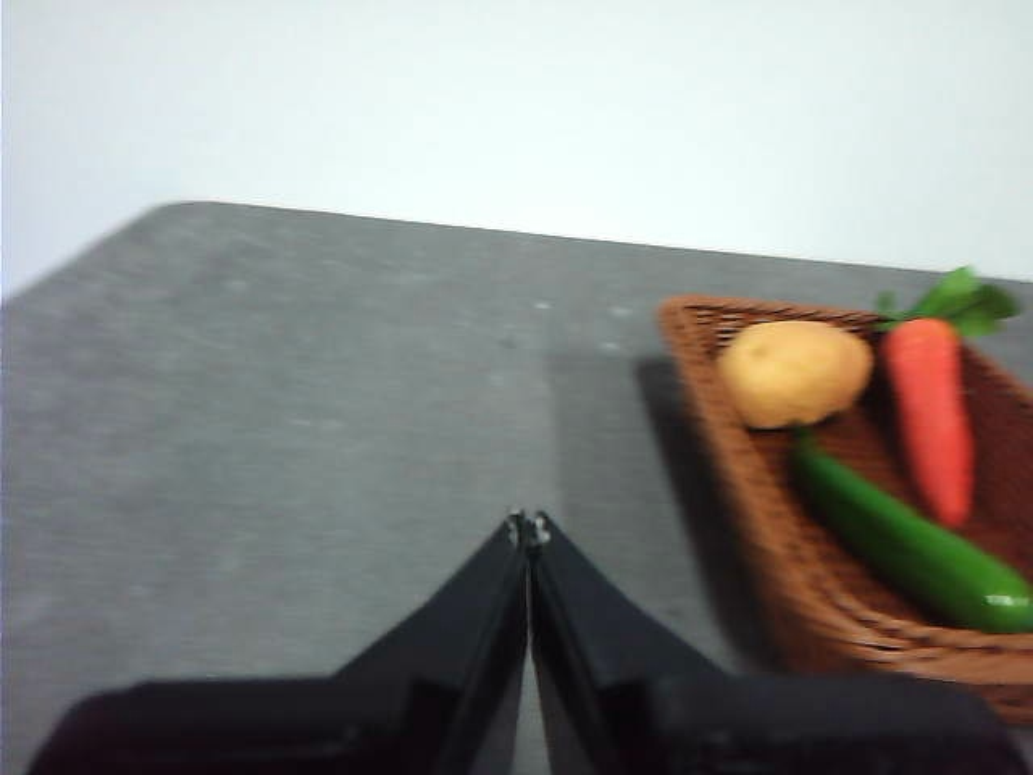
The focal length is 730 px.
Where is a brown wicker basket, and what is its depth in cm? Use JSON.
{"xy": [759, 483], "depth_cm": 28.8}
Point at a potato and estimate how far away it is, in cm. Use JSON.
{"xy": [796, 372], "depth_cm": 39.9}
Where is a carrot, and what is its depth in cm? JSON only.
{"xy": [936, 415], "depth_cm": 39.2}
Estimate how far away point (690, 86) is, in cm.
69.5
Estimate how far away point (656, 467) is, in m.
0.405
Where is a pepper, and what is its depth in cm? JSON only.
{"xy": [903, 540], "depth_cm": 31.2}
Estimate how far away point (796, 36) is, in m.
0.678
